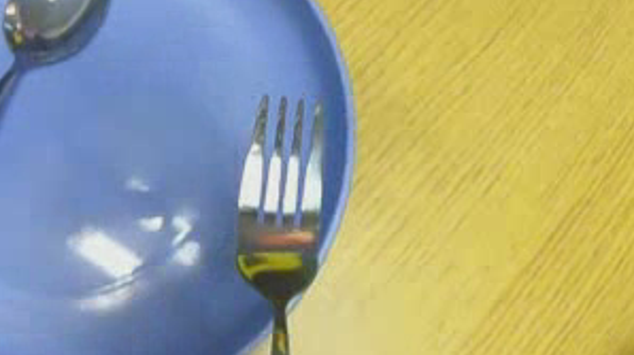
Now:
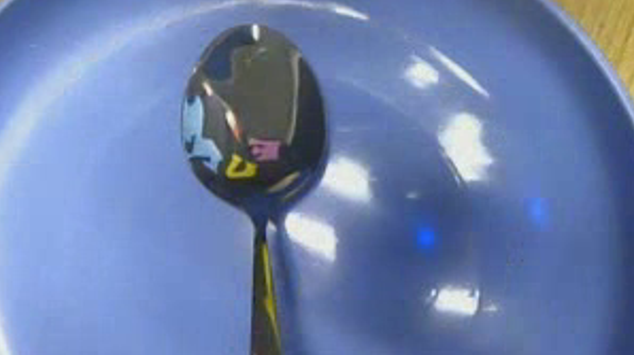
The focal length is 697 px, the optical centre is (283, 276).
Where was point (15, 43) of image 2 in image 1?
out of view
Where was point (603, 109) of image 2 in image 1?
[334, 102]
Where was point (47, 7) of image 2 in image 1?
out of view
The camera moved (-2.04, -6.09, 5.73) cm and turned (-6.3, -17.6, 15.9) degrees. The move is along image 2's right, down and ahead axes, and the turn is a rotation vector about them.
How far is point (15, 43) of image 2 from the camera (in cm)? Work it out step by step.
Same point in image 1: out of view, so can't triangulate
Estimated depth ≈ 16.6 cm
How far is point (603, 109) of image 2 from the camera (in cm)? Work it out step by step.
Same point in image 1: (334, 102)
Lens distortion: too large to triangulate
Estimated depth ≈ 14.8 cm
